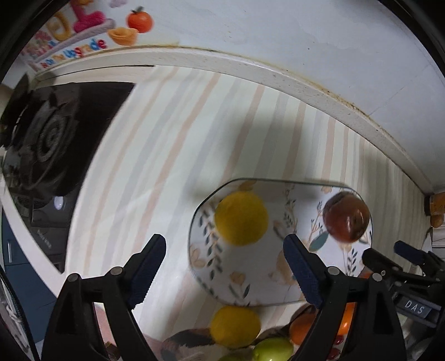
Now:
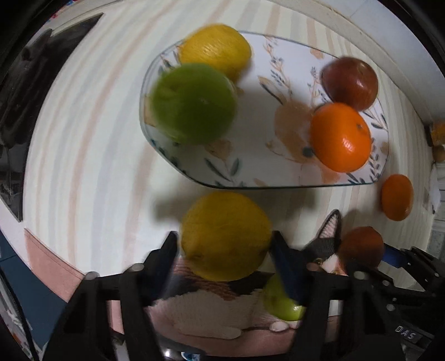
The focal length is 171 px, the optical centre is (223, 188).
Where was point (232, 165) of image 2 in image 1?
[244, 290]
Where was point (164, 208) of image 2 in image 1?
[199, 303]
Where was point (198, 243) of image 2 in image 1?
[223, 335]
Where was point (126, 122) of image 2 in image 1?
[172, 245]
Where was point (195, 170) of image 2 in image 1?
[223, 294]
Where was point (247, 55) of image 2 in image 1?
[266, 229]
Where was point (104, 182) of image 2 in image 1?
[156, 281]
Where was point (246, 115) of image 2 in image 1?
[259, 255]
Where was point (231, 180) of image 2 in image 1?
[243, 301]
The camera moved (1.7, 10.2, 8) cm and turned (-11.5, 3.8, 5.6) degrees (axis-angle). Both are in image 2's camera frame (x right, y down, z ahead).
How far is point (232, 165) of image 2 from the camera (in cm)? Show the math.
Same point in image 1: (244, 290)
Lens distortion: too large to triangulate
Depth ≈ 13.0 cm
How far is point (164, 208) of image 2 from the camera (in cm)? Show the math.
Same point in image 1: (199, 303)
Lens distortion: too large to triangulate
Depth ≈ 14.0 cm
